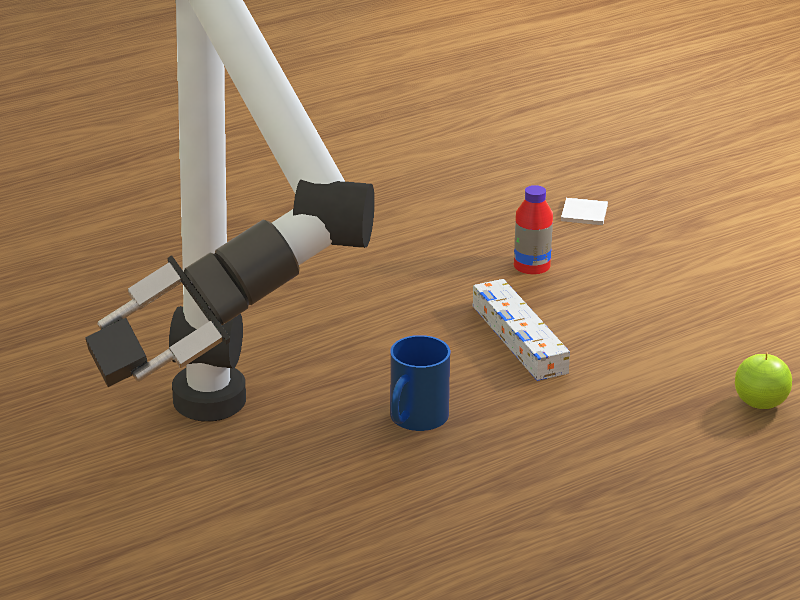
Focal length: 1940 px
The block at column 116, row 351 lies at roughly 2.07 meters from the camera.
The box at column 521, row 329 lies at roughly 2.62 meters from the camera.
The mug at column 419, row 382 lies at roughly 2.43 meters from the camera.
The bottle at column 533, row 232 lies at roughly 2.78 meters from the camera.
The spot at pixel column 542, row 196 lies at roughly 2.77 meters from the camera.
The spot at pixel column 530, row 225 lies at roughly 2.77 meters from the camera.
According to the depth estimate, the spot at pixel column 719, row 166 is 3.11 meters from the camera.
